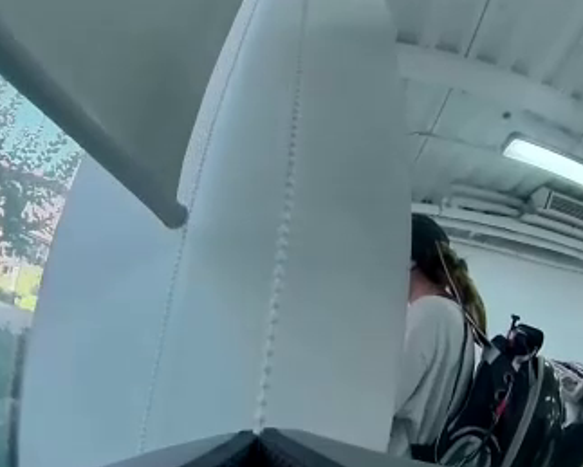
Give me the range from the camera to point <477, 390>. -> ~0.45 m.
Give me the range from the camera to point <434, 190>. -> ~2.56 m.
Give me the range from the camera to point <448, 183>. -> ~2.41 m.
Give me the range from the camera to point <464, 395>. -> ~0.46 m.
Give me the range from the camera to point <437, 195>. -> ~2.63 m.
Give me the range from the camera to point <437, 213>. -> ~2.26 m.
How far into the scene is point <401, 444>, counting from the camera? -> ~0.47 m.
How far does point <434, 190> sit from point <437, 195>? -> ~0.11 m.
